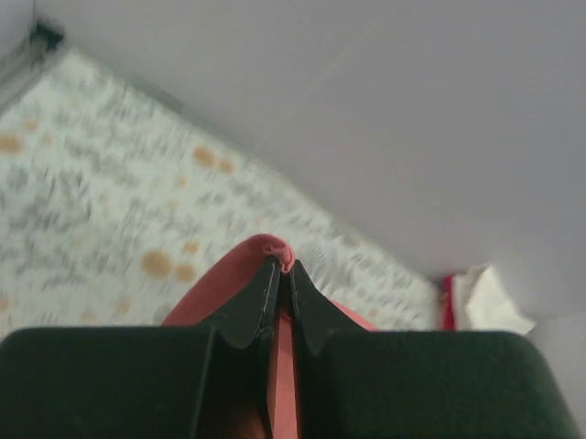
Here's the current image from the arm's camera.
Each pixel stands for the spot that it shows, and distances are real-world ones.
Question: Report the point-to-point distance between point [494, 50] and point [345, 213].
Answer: Around 371 millimeters, point to point.

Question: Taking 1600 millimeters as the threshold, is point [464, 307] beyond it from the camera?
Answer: no

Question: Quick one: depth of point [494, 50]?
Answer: Somewhere near 442 millimeters.

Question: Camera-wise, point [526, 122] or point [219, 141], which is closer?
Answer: I'd say point [526, 122].

